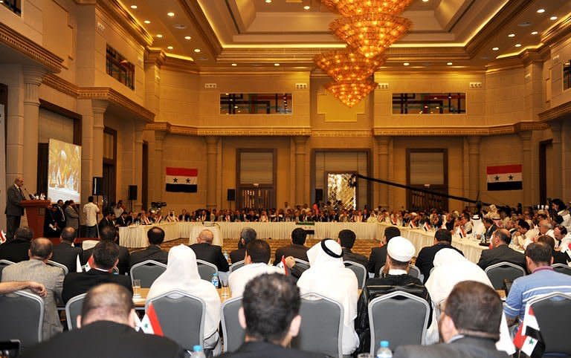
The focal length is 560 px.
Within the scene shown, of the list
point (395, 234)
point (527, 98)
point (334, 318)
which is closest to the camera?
point (334, 318)

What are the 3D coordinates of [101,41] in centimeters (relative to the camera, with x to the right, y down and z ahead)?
(-540, -405, 1655)

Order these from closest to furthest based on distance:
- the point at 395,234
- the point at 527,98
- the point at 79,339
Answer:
the point at 79,339 → the point at 395,234 → the point at 527,98

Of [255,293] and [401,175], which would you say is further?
[401,175]

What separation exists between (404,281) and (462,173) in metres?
21.9

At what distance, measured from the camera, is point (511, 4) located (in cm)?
1634

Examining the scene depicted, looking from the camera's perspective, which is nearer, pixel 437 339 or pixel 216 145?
pixel 437 339

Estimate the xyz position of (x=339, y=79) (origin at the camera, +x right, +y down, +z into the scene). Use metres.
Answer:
(1.70, -3.14, 17.83)

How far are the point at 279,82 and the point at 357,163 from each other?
4.99m

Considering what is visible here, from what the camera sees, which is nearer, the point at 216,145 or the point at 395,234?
the point at 395,234

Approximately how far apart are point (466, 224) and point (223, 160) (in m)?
13.7

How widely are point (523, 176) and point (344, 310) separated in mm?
21276

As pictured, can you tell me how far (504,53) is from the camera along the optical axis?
21922 mm

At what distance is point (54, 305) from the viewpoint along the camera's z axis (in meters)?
4.20

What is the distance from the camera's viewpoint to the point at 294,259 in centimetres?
544

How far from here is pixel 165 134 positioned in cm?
2362

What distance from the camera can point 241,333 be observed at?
144 inches

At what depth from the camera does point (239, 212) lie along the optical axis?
20.0 meters

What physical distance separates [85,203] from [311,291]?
13691 millimetres

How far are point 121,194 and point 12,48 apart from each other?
386 inches

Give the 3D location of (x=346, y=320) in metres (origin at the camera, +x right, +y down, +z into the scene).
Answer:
(0.44, 1.01, 4.03)

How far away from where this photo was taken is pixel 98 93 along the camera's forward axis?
52.5 feet

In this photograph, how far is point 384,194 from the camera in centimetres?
2442
